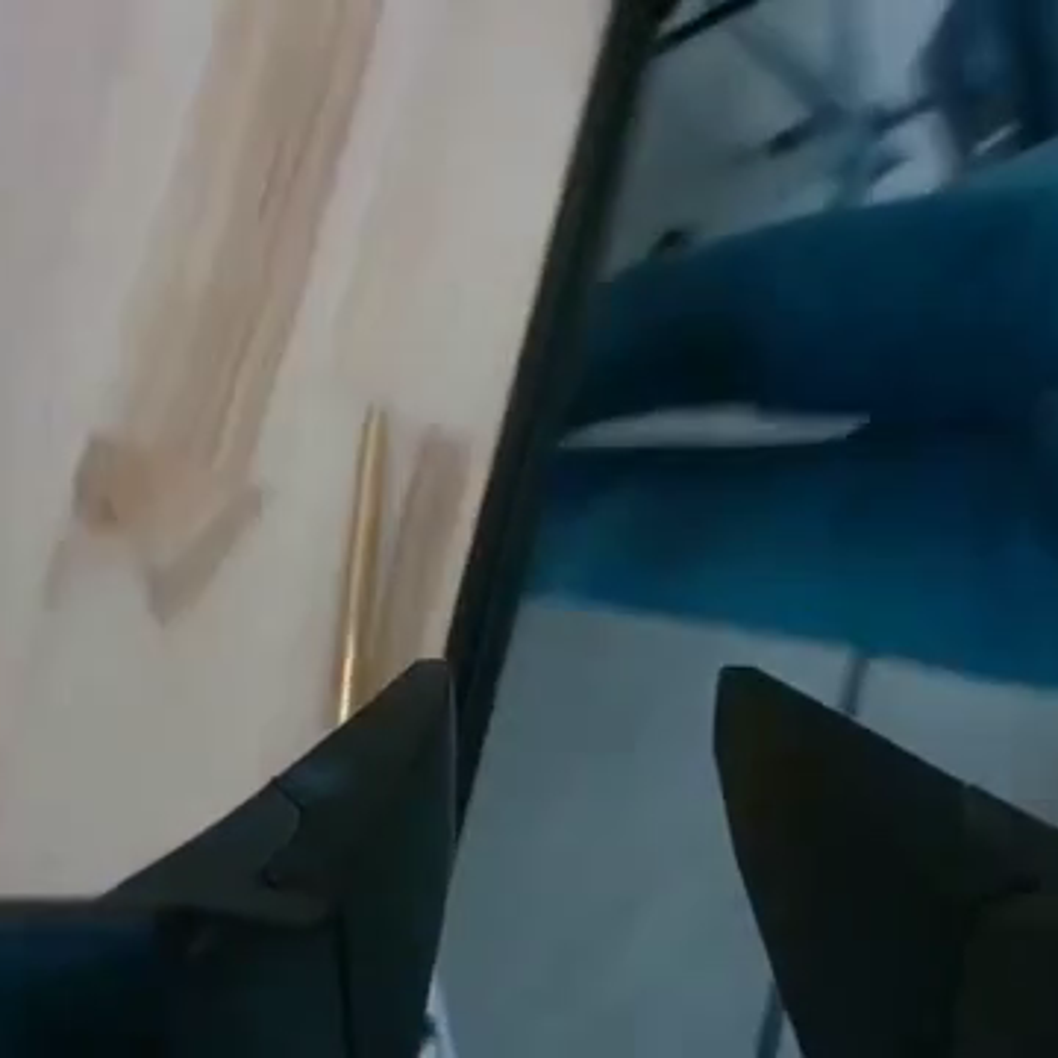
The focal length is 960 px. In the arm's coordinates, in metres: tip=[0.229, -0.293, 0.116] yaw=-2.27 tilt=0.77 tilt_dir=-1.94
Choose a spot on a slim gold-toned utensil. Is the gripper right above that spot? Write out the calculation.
Slim gold-toned utensil: at (365, 515)
Spot straight below the gripper: (161, 581)
Gap right in the picture ≈ 0.050 m
Gap up in the picture ≈ 0.011 m
Picture right, in the arm's axes = (cos(yaw), sin(yaw)) = (cos(-2.27), sin(-2.27)) = (-0.644, -0.765)
Picture up, in the arm's axes = (-sin(yaw), cos(yaw)) = (0.765, -0.644)
Move = gap right · picture right + gap up · picture up = 0.050 · (-0.644, -0.765) + 0.011 · (0.765, -0.644) = (-0.024, -0.045) m
Target = tip + move = (0.229, -0.293) + (-0.024, -0.045) = (0.205, -0.338) m
Length of the move = √((-0.024)² + (-0.045)²) = 0.051 m
Lined up (within 0.02 m)? 0.051 ≥ 0.02, so no
